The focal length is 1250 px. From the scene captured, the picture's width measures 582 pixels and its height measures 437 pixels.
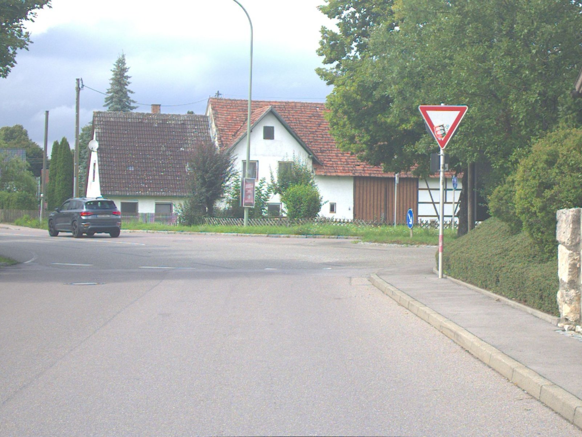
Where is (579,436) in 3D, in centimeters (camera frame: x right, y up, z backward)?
(186, -140, -804)

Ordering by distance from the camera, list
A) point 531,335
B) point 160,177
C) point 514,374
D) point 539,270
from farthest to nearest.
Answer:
point 160,177 → point 539,270 → point 531,335 → point 514,374

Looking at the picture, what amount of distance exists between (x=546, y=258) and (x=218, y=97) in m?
64.1

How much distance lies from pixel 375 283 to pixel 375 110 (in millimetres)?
18032

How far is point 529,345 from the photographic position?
472 inches

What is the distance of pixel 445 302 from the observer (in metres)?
17.0

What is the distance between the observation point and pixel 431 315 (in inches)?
631

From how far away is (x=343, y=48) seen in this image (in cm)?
4001

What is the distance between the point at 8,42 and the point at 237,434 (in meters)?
17.4

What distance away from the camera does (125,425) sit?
337 inches

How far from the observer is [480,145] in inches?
892

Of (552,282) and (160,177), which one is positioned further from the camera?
(160,177)

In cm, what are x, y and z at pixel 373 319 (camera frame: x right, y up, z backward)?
(106, -129, -1616)

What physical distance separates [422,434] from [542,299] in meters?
7.36

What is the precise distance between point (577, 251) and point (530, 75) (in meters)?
9.56

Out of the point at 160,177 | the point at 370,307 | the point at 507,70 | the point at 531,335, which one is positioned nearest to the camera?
the point at 531,335

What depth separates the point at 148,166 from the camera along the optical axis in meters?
76.0

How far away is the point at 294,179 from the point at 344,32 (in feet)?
86.1

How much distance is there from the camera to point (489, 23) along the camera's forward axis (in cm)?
2288

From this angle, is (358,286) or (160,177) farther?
(160,177)

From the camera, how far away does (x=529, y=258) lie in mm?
17217

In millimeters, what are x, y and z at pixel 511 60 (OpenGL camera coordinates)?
(3695, 2619, -20839)

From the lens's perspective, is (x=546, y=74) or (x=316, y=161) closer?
(x=546, y=74)
